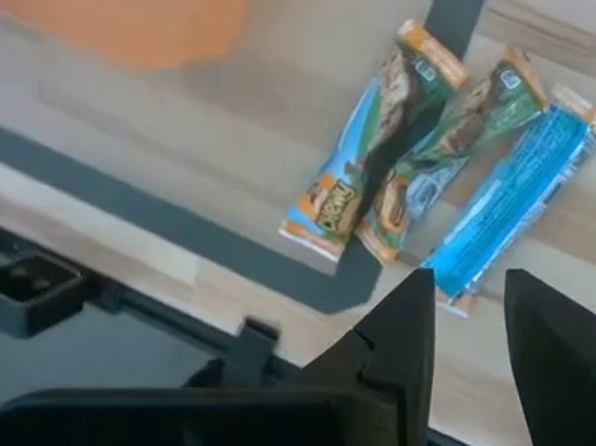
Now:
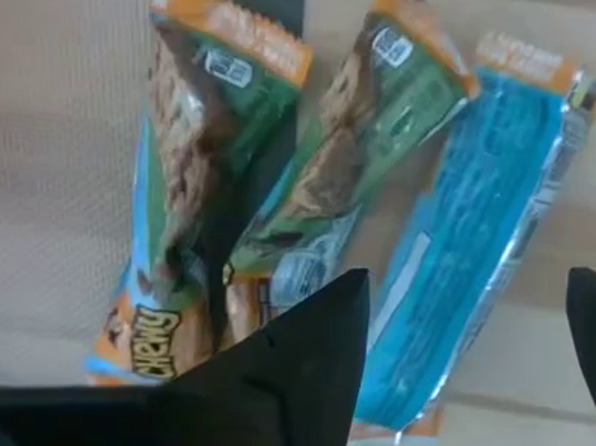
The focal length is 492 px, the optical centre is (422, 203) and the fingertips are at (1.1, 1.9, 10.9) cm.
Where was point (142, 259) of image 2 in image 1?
[350, 155]
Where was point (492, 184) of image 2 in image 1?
[541, 160]
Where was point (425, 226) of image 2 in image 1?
[501, 175]
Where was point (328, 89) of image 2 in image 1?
[469, 93]
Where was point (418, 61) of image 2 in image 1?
[522, 88]
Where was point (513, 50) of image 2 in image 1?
[569, 95]
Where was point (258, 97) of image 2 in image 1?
[435, 88]
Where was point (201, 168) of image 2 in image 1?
[399, 115]
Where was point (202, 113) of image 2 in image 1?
[408, 89]
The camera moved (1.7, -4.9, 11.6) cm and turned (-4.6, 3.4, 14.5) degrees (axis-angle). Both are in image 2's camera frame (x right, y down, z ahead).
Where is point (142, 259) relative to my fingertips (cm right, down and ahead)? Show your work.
Match in image 1: (350, 155)
Lens distortion: small
Corrected for the turn = (350, 155) rotated by (4.6, -3.4, -14.5) degrees = (304, 138)
Parallax in x = 304 − 142 = 162 px
Pixels from centre = 304 − 422 = -118 px
Depth = (focal length × move right − pixels from centre × move ahead) ÷ parallax = (492 × 1.7 − (-118) × 11.6) ÷ 162 = (836.4 − (-1368.8)) ÷ 162 = 2205.2 ÷ 162 = 13.6 cm
Right of the camera = (x − centre x) × depth ÷ focal length = (142 − 422) × 13.6 ÷ 492 = -7.7 cm
Down from the camera = (y − centre y) × depth ÷ focal length = (259 − 203) × 13.6 ÷ 492 = 1.5 cm
From the fingertips = (right, down, depth) − fingertips = (-7.7, 1.5, 13.6) − (1.1, 1.9, 10.9) = (-8.8, -0.4, 2.7) cm
Between the fingers? no
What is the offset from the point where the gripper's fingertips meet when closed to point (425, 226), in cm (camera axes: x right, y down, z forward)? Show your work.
Match in image 1: (501, 175)
Lens distortion: small
Corrected for the turn = (501, 175) rotated by (4.6, -3.4, -14.5) degrees = (458, 121)
Parallax in y = 121 − 226 = -105 px
Pixels from centre = 121 − 203 = -82 px
Depth = (focal length × move down − pixels from centre × move ahead) ÷ parallax = (492 × (-4.9) − (-82) × 11.6) ÷ (-105) = (-2410.8 − (-951.2)) ÷ (-105) = -1459.6 ÷ (-105) = 13.9 cm
Right of the camera = (x − centre x) × depth ÷ focal length = (425 − 422) × 13.9 ÷ 492 = 0.1 cm
Down from the camera = (y − centre y) × depth ÷ focal length = (226 − 203) × 13.9 ÷ 492 = 0.6 cm
From the fingertips = (right, down, depth) − fingertips = (0.1, 0.6, 13.9) − (1.1, 1.9, 10.9) = (-1.0, -1.3, 3.0) cm
Between the fingers? no
